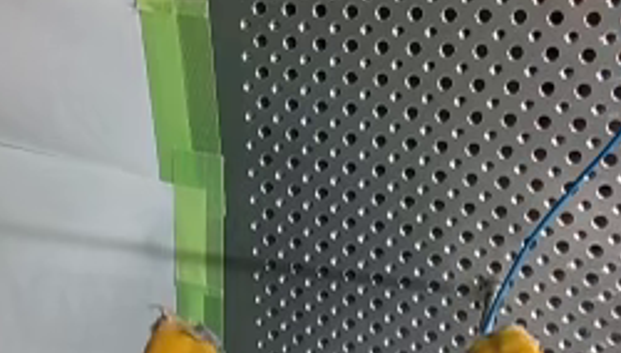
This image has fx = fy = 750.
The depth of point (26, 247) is 24.6in.
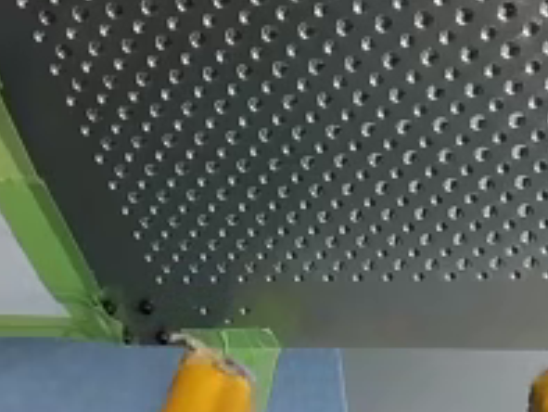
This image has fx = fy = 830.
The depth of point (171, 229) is 21.6in.
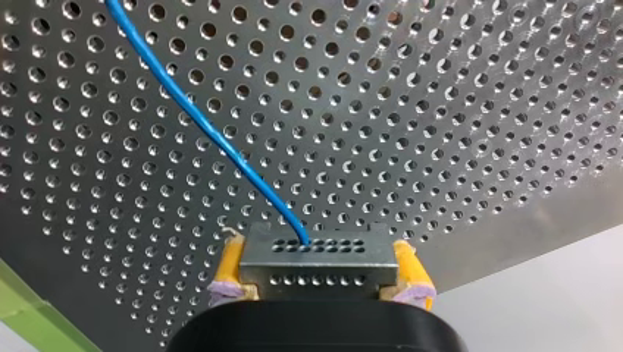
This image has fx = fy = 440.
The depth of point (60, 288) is 13.5in.
